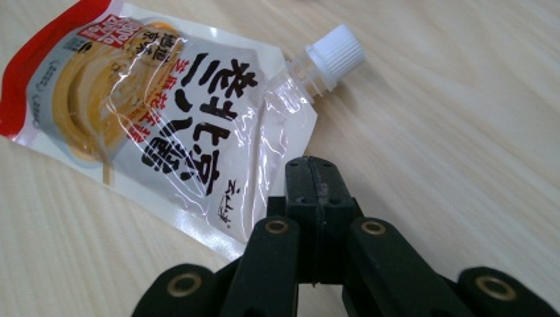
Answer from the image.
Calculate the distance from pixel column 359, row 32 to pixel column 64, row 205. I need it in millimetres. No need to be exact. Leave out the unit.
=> 166
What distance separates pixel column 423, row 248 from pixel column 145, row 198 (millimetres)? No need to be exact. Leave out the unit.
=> 118
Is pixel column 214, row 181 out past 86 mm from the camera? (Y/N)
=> Y
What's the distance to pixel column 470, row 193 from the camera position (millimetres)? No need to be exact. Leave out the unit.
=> 108
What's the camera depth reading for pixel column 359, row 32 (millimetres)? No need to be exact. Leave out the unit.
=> 138
